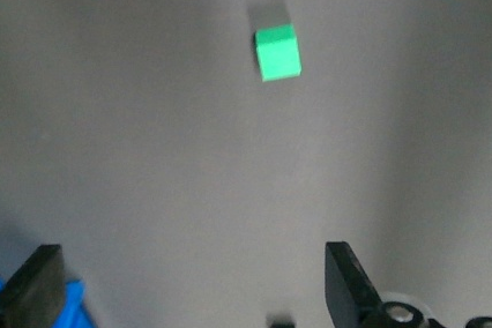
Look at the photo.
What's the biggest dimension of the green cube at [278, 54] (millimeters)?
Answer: Approximately 49 mm.
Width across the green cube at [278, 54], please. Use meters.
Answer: About 0.034 m, judging by the image.
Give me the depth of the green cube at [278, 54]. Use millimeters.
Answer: Its depth is about 394 mm.
